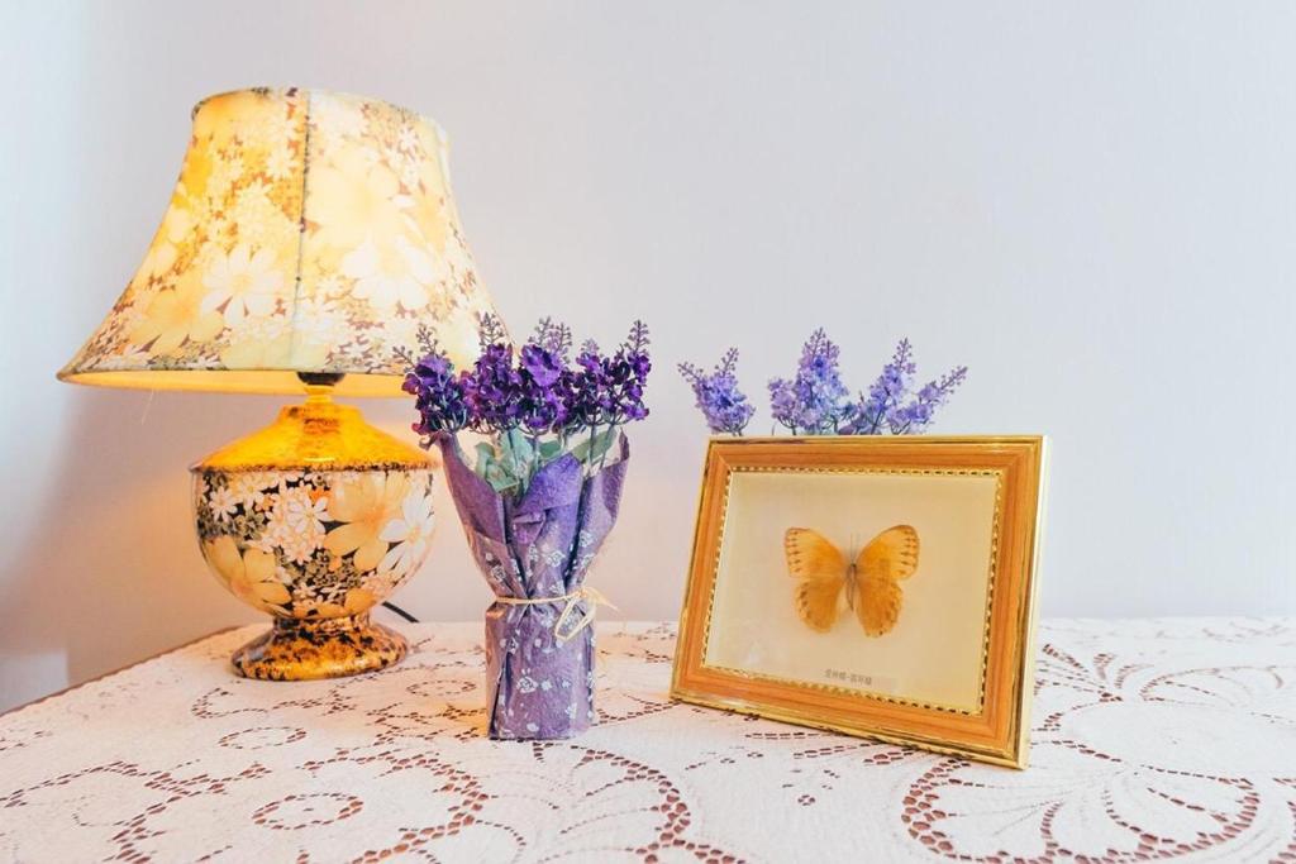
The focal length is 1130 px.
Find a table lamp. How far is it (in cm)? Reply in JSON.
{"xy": [313, 321], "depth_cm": 72.0}
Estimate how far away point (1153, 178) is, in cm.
91.4
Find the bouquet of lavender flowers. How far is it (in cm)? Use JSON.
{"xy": [537, 502], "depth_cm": 62.8}
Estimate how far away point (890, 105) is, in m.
0.94
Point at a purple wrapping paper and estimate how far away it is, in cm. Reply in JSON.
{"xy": [538, 571], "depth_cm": 63.4}
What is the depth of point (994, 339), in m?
0.93
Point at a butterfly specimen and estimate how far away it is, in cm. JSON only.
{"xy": [851, 578], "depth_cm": 66.5}
